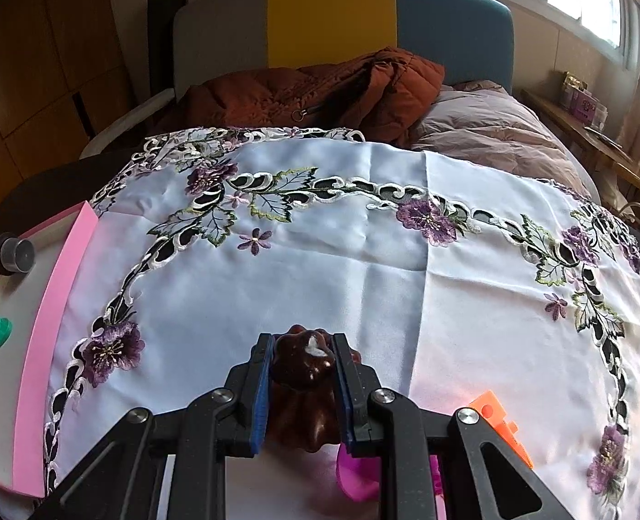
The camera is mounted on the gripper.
Tell me which of pixel (484, 62) and pixel (525, 270) is more distant from the lens. Answer: pixel (484, 62)
Tell me which of pixel (228, 259) and pixel (235, 194) is more distant from the lens. Answer: pixel (235, 194)
Tell me which of pixel (443, 98) and pixel (70, 255) is more distant from the lens. Answer: pixel (443, 98)
How much distance separates the camera from pixel (470, 233), in inches? Just the number. Answer: 9.0
